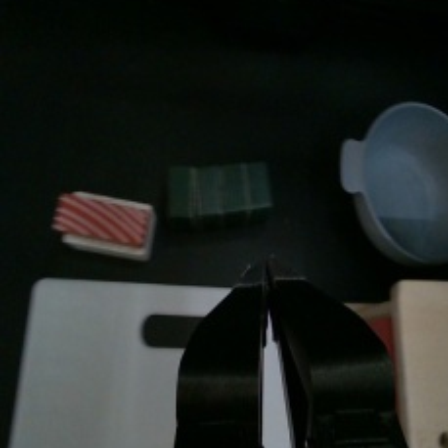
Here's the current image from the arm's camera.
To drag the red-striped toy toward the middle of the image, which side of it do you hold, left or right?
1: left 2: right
2
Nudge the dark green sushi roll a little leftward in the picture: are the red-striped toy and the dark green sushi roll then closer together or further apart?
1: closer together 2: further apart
1
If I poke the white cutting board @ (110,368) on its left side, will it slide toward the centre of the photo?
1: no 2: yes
2
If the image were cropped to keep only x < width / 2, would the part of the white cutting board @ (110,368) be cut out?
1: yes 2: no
2
